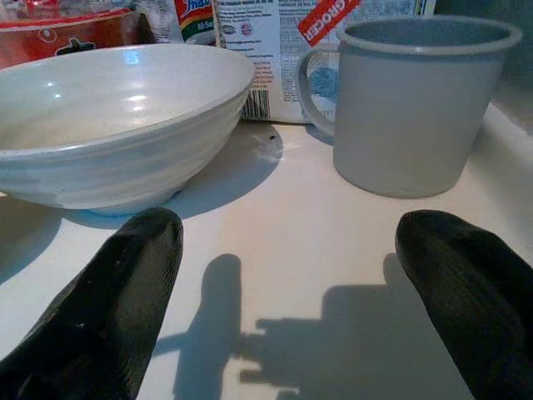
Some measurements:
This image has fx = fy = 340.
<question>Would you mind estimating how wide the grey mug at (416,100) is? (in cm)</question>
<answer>Around 11.2 cm across.</answer>
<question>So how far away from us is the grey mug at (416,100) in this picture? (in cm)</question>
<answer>About 15.3 cm.</answer>
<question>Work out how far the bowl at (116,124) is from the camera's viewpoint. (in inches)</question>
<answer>About 9.5 in from the camera.</answer>
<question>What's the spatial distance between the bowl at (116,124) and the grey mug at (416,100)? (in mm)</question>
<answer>About 197 mm.</answer>
